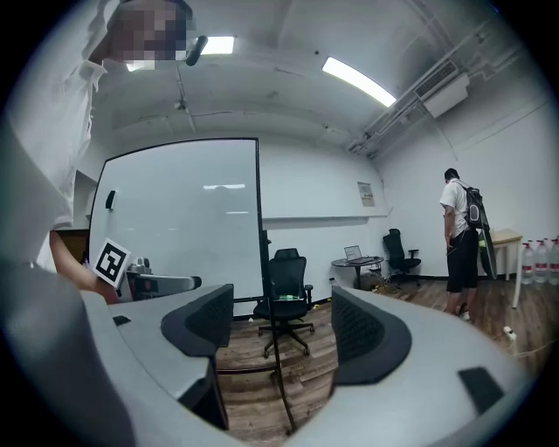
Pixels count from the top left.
Q: Which of these is closer to the viewer: the spot at pixel 317,304 or the spot at pixel 372,239?
A: the spot at pixel 317,304
Q: What is the depth value of the spot at pixel 316,305 (meters)?
A: around 2.04 meters
Q: What depth does the camera see the spot at pixel 234,104 at (meters)?
A: around 1.69 meters
Q: Say the depth of the spot at pixel 318,296. (Unit: meters)
A: around 2.09 meters
Q: Report the point-to-point distance between the spot at pixel 286,214 and the spot at pixel 234,104. (Unit: meters)
A: around 2.07 meters
Q: Could you tell me how far apart the spot at pixel 372,239 and the spot at pixel 316,305 really are (meters)?
A: around 1.84 meters
